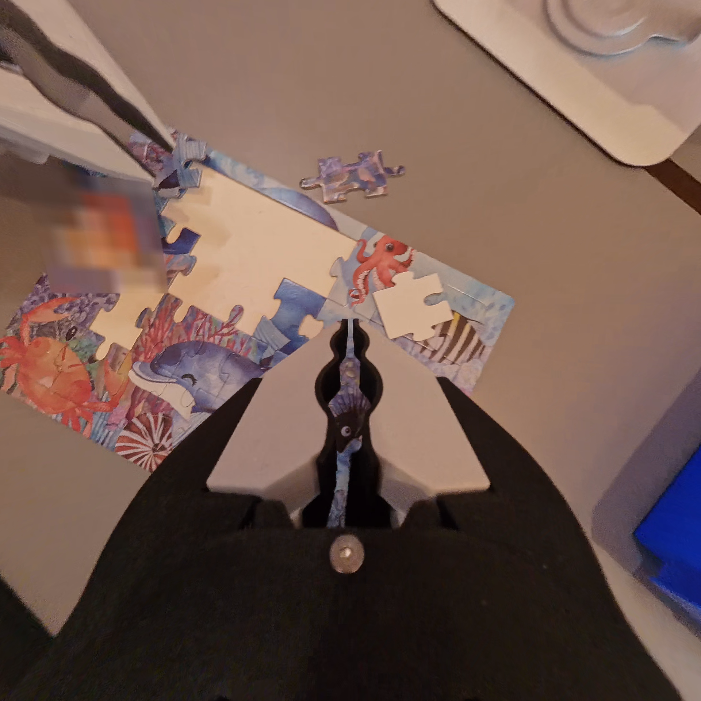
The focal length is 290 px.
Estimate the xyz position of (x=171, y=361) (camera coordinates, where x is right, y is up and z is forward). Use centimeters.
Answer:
(-12.2, -0.8, 20.1)

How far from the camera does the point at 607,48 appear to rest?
21.6cm

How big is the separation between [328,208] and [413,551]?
214 millimetres

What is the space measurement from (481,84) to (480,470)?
0.284 meters

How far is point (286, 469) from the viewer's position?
0.067m

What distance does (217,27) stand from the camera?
226mm

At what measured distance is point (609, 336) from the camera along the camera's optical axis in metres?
0.203

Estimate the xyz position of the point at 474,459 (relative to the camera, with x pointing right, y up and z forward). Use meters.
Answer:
(0.029, -0.026, 0.070)

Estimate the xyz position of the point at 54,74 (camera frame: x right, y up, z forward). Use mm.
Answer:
(-151, 140, 150)

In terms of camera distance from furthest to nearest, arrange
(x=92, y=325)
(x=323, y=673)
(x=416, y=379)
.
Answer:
(x=92, y=325), (x=416, y=379), (x=323, y=673)

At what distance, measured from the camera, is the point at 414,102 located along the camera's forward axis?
0.724ft

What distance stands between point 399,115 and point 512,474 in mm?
255

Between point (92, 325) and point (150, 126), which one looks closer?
point (150, 126)

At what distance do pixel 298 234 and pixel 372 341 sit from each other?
13.5 cm

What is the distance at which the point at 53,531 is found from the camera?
18.9 centimetres

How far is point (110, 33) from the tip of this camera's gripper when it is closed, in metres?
0.302

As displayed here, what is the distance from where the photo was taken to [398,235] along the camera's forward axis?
211mm

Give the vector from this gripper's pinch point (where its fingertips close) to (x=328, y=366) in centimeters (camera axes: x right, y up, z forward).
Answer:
(-0.8, -2.0, -5.2)

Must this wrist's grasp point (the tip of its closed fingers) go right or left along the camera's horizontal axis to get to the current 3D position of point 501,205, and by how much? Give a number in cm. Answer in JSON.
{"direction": "right", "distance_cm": 10.9}

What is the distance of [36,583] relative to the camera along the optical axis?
18.5 centimetres

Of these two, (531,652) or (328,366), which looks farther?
(328,366)

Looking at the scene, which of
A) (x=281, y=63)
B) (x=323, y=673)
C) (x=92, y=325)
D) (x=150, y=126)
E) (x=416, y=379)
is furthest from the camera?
(x=281, y=63)

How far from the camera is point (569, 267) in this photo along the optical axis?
20.8 centimetres

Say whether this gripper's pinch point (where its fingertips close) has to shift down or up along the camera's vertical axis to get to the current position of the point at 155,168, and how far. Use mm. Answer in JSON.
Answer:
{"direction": "up", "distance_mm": 118}

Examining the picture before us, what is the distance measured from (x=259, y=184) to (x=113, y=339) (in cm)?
14.9

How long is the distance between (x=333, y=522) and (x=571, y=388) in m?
0.182
